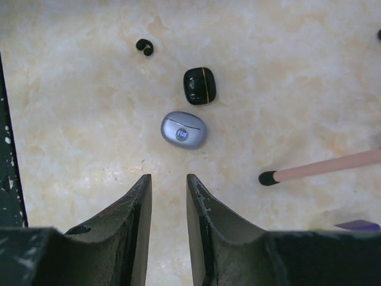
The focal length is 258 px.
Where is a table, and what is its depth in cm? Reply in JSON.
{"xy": [169, 178], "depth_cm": 36.4}
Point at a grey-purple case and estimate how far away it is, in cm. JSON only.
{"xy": [184, 129], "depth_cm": 34.5}
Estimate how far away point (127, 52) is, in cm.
38.9
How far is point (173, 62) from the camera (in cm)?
38.7
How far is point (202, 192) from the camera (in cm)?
11.5
